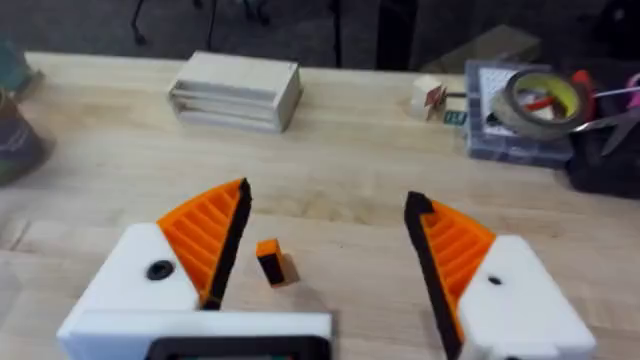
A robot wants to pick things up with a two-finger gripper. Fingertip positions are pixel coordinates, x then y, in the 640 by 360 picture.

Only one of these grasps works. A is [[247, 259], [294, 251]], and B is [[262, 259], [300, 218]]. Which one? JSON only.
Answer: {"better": "A", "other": "finger_hits_object"}

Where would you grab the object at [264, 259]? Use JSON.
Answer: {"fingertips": [[251, 262], [290, 255]]}

